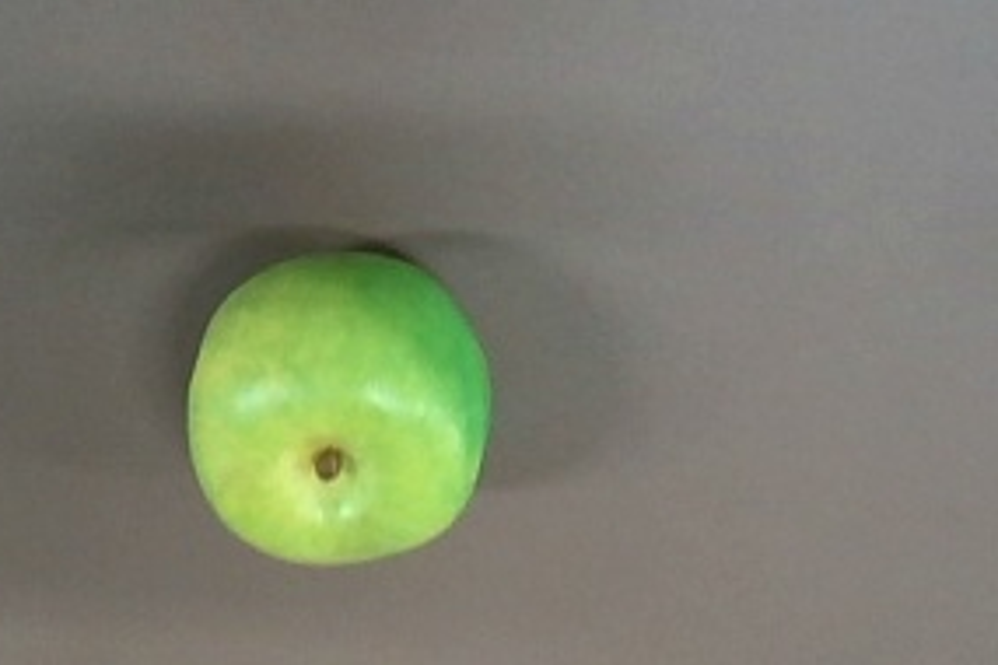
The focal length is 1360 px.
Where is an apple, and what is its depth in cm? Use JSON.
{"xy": [337, 404], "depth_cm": 32.8}
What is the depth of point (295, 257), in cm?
38.7
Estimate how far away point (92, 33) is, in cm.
36.7
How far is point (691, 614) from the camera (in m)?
0.42
